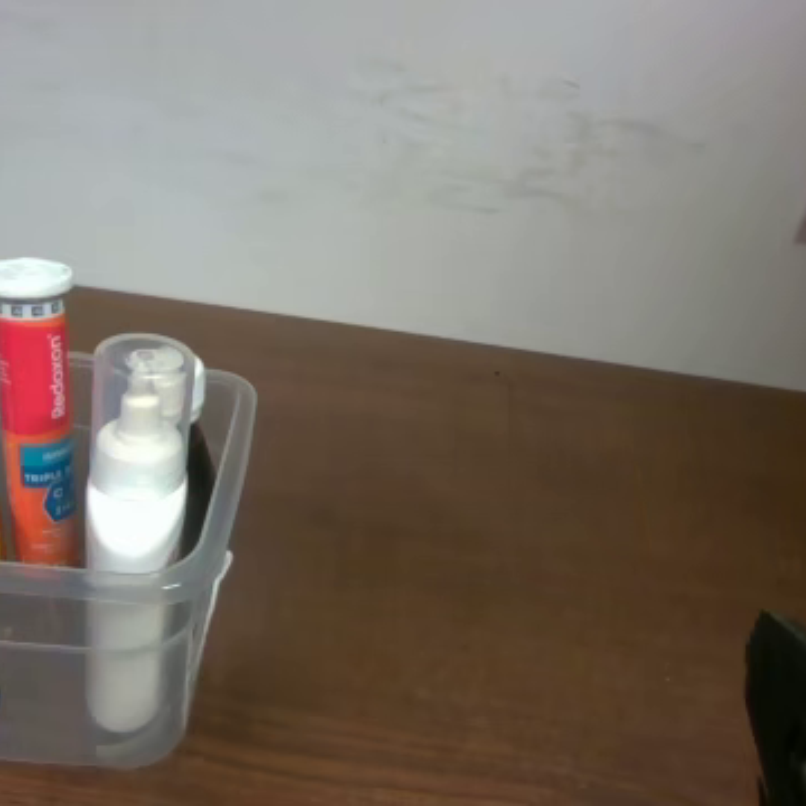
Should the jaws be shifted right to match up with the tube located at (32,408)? No
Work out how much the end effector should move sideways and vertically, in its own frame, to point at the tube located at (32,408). The gripper should go 123 millimetres to the left and 50 millimetres down.
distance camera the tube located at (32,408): The depth is 285 millimetres.
